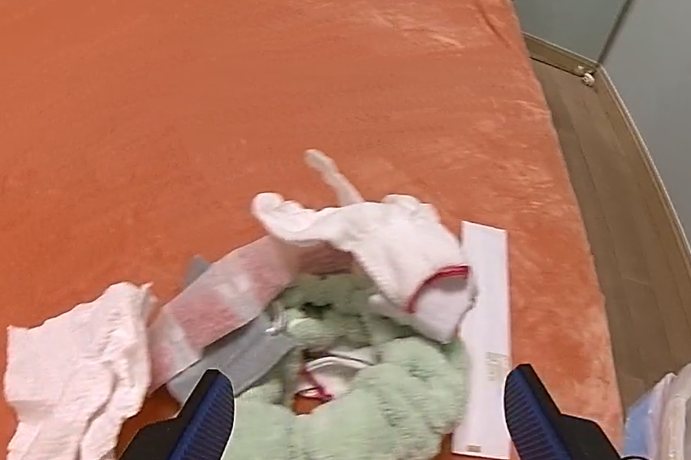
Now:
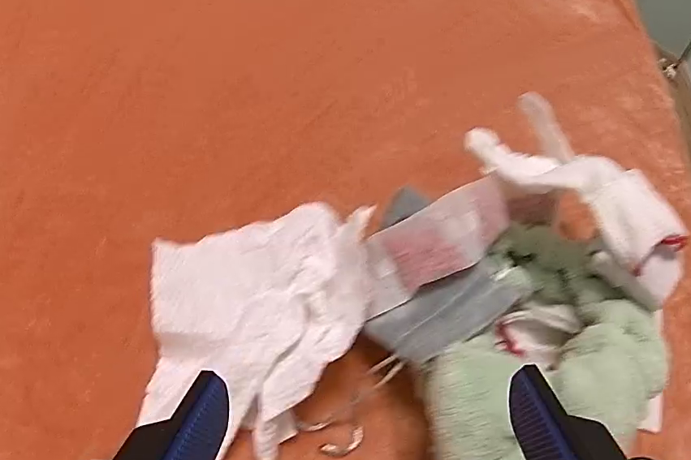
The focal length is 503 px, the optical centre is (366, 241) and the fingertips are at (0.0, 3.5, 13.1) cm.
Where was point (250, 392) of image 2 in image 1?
[74, 445]
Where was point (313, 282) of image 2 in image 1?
[116, 351]
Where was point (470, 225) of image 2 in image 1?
[242, 287]
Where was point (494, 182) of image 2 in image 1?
[270, 242]
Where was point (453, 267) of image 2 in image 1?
[228, 327]
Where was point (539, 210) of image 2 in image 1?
[333, 260]
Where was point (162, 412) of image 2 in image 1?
out of view
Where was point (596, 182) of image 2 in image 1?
[354, 229]
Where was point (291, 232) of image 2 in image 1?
[102, 310]
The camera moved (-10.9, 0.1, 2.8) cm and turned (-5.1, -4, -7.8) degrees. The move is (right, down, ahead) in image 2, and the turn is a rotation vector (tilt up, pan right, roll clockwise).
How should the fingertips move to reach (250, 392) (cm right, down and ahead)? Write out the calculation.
Match in image 1: (74, 445)
Lens distortion: too large to triangulate
Depth by eye ~ 22.9 cm
Right of the camera ~ -5.5 cm
Down from the camera ~ 7.3 cm
From the fingertips = (right, down, depth) - fingertips = (-5.5, 7.3, 22.9) - (0.0, 3.5, 13.1) = (-5.5, 3.8, 9.8) cm
If I closed now, would that point be between the fingertips? no
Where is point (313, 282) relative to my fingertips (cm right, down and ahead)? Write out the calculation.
Match in image 1: (116, 351)
Lens distortion: too large to triangulate
Depth by eye ~ 25.4 cm
Right of the camera = (x - centre x) * depth / focal length = (313 - 366) * 25.4 / 503 = -2.7 cm
Down from the camera = (y - centre y) * depth / focal length = (282 - 241) * 25.4 / 503 = 2.1 cm
From the fingertips = (right, down, depth) - fingertips = (-2.7, 2.1, 25.4) - (0.0, 3.5, 13.1) = (-2.7, -1.4, 12.3) cm
If I closed now, would that point be between the fingertips? no
